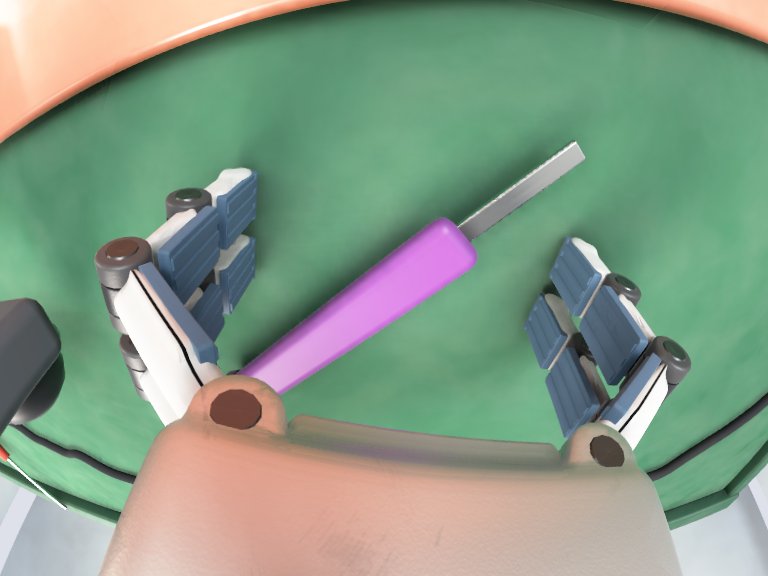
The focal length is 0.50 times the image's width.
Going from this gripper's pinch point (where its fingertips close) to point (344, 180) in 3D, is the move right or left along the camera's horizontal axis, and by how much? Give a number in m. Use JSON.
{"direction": "left", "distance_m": 0.023}

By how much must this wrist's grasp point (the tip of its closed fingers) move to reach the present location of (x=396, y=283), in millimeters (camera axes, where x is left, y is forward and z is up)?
(4, -16, -11)

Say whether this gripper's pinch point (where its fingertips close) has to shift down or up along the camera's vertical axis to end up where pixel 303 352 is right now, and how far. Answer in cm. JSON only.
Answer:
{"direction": "down", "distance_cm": 3.9}

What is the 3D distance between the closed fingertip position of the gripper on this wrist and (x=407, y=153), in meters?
0.040

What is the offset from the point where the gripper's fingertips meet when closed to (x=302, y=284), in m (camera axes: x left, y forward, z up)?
(0.043, 0.013, -0.011)

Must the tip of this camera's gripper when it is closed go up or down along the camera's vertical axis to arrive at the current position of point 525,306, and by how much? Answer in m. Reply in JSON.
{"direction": "down", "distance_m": 0.021}

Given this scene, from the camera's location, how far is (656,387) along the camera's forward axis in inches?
2.98

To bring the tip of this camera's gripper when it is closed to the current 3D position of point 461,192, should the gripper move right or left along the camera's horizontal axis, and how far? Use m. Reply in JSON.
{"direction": "right", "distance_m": 0.020}

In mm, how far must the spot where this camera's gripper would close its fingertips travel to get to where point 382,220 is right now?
16

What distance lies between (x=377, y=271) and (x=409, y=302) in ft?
0.053

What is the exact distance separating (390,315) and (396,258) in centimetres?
2.3

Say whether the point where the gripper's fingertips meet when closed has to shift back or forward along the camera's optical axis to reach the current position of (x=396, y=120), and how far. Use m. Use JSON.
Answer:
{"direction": "back", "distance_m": 0.027}

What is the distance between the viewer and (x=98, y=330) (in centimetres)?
18.6

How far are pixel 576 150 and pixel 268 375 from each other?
15.1 cm

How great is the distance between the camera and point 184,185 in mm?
137

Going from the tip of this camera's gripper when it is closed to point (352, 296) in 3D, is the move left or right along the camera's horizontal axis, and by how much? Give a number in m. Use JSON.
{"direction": "left", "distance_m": 0.020}

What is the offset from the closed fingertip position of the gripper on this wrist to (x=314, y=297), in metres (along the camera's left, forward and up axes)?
(0.039, 0.016, -0.017)

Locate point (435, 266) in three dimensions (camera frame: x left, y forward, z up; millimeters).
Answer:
(-17, 128, 7)

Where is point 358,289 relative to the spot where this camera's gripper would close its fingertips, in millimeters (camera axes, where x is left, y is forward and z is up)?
(18, -12, -13)

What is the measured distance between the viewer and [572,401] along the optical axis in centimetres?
11.5
